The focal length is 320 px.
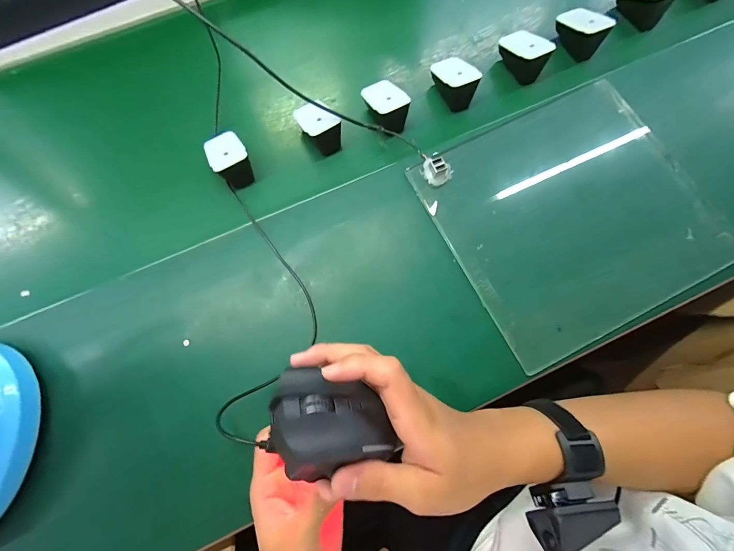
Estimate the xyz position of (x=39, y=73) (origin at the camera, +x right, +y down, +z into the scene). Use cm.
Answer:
(-50.1, -30.8, 49.5)

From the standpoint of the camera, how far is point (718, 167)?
684 mm

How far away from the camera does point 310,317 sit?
0.365m

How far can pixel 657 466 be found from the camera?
0.276 metres

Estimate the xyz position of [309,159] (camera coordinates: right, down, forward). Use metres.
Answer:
(-0.079, -0.159, 0.446)

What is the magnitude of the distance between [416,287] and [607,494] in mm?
256

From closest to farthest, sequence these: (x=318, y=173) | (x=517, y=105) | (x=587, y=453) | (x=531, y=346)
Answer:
(x=587, y=453)
(x=531, y=346)
(x=318, y=173)
(x=517, y=105)

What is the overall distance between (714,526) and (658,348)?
1.210ft

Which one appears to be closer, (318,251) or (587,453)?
(587,453)

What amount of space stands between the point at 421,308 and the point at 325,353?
161mm

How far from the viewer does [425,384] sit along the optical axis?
35.1 centimetres

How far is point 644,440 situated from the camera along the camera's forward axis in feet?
0.930

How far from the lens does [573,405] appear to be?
0.321m

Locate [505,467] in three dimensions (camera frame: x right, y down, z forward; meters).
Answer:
(0.099, 0.136, 0.230)

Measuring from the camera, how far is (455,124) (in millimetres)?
471

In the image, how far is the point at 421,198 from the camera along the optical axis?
396mm

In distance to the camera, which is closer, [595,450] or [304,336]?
[595,450]

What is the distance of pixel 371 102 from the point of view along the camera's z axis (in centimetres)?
41.4

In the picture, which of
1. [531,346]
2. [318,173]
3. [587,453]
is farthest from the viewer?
[318,173]

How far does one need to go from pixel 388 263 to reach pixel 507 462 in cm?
21.9

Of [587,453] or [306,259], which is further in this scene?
[306,259]

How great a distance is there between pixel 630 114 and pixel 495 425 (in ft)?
1.392

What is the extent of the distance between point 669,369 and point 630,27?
1.666 ft
